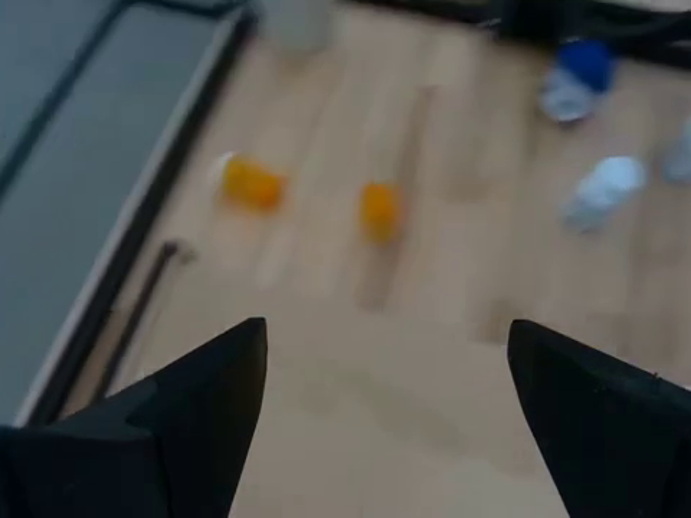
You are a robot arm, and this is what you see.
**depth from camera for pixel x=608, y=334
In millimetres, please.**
473 millimetres

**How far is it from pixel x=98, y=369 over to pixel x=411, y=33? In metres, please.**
0.560 metres

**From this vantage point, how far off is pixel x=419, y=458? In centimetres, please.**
29.8 centimetres

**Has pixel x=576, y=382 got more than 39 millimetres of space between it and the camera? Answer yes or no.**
Yes

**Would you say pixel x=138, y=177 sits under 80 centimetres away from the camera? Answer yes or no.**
No

